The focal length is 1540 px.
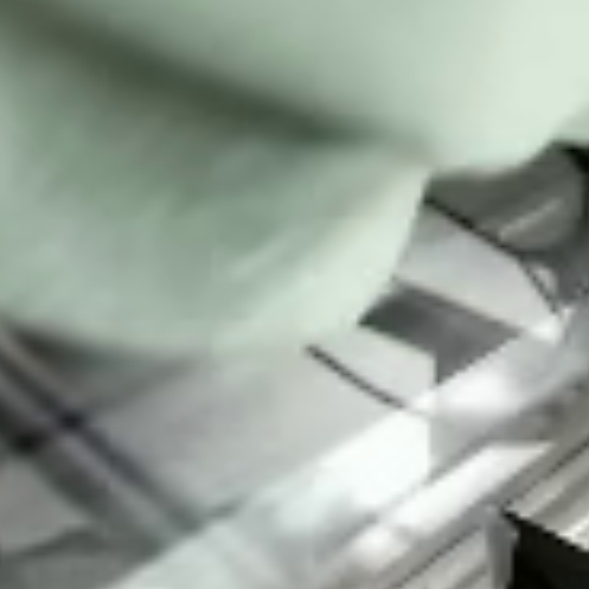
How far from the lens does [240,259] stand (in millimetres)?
267

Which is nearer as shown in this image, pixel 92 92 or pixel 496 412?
pixel 92 92

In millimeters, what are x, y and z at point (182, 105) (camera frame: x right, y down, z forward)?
(-17, -29, 234)

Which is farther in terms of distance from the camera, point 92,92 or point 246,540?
point 246,540

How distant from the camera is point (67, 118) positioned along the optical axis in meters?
0.21

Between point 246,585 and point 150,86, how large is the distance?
165mm

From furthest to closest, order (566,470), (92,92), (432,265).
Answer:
(566,470), (432,265), (92,92)

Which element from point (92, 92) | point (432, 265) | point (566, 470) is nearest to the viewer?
point (92, 92)

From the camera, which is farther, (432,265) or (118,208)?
(432,265)

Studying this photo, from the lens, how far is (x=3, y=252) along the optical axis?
0.724 ft

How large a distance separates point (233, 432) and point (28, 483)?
59mm

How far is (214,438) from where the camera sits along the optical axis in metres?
0.30

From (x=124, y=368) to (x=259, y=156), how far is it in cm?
4.3

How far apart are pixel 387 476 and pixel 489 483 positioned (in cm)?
7.5

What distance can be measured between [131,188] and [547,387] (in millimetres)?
238

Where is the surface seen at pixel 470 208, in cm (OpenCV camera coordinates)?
(3.9, -1.9, 35.1)

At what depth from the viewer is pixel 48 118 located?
0.21 m

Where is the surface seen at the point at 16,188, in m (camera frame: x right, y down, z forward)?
(-0.039, -0.015, 0.215)

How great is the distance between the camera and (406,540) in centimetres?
42.8

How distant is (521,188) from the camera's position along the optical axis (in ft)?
1.21

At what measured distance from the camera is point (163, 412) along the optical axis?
28.2cm

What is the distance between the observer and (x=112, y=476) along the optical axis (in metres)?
0.28

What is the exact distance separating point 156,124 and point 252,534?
138mm
